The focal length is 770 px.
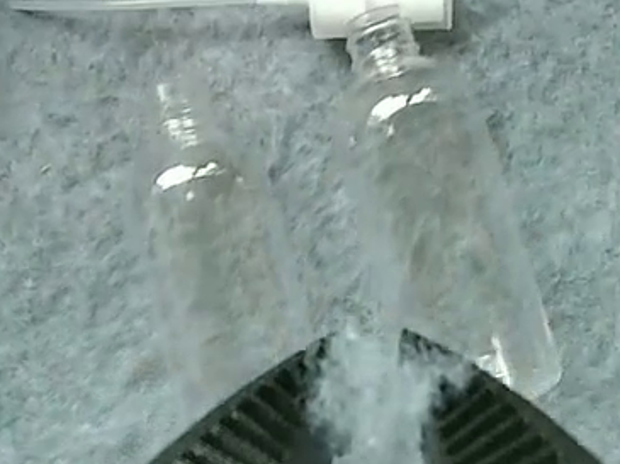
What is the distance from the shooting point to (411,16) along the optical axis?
0.22m

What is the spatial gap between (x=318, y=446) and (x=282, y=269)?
127mm

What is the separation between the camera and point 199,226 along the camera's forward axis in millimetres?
237

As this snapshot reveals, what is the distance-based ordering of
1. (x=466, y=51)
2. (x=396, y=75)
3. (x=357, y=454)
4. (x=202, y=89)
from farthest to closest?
(x=202, y=89) → (x=466, y=51) → (x=396, y=75) → (x=357, y=454)

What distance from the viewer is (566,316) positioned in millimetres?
222

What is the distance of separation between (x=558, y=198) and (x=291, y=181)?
8.3cm

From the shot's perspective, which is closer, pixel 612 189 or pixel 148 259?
pixel 612 189

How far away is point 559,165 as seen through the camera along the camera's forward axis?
223 mm

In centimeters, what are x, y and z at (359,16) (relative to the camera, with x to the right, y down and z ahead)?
(1.4, -6.1, 21.8)

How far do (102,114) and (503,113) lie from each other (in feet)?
0.42

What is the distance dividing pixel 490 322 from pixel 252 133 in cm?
9.6

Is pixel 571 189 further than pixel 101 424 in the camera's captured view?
No

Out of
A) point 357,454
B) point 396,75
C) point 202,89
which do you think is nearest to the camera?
point 357,454

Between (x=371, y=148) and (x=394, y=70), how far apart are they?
0.02 m

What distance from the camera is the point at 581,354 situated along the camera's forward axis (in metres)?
0.22

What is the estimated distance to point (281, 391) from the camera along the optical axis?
0.392ft

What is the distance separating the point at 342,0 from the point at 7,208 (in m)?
0.13

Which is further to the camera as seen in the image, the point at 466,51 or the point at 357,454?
the point at 466,51

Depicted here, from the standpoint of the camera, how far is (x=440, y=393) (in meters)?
0.11

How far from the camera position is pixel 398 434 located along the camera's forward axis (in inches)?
4.45

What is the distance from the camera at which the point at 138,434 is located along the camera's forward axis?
0.26 meters

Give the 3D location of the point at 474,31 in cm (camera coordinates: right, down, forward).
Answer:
(5.0, -6.1, 23.0)

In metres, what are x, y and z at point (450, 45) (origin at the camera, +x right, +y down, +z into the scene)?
(0.043, -0.057, 0.231)
